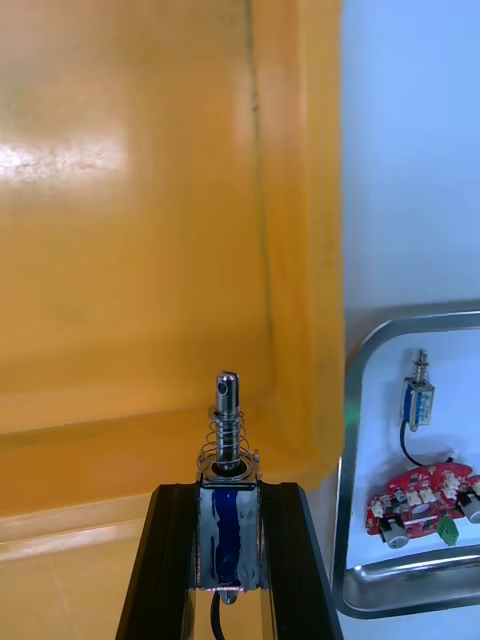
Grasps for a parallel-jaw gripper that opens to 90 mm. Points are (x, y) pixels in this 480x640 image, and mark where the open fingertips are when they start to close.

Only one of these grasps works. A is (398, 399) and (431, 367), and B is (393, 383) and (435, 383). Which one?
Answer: B

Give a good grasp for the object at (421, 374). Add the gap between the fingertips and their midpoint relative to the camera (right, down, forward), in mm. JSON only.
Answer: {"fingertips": [[388, 390], [436, 390]], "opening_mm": 36, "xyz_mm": [126, 55, 269]}

